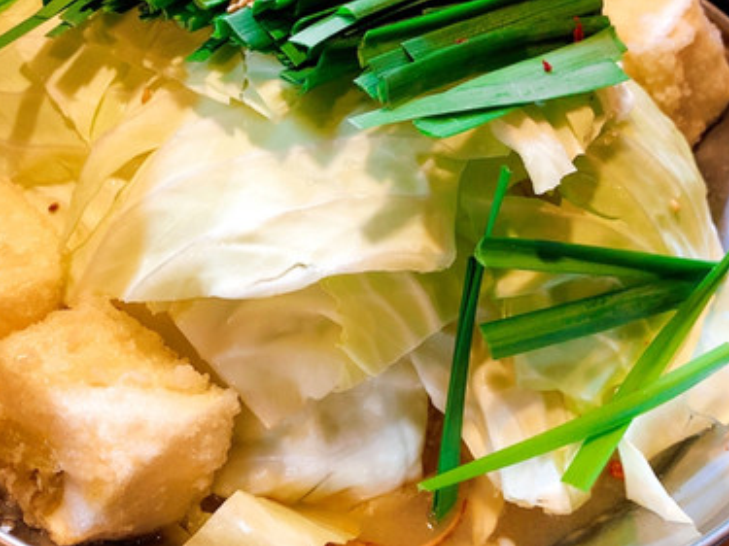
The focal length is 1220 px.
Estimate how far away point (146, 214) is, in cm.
25.6
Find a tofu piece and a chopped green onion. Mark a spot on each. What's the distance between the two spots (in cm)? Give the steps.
Tofu piece: at (100, 426), depth ≈ 22.9 cm
Chopped green onion: at (463, 358), depth ≈ 25.0 cm
Gap in the image plane ≈ 7.1 cm
Depth gap = 25.0 - 22.9 = 2.1 cm
Distance = √(gap in the image plane² + depth gap²) = √(7.1² + 2.1²) = 7.4 cm
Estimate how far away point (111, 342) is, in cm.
24.7
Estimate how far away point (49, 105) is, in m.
0.295
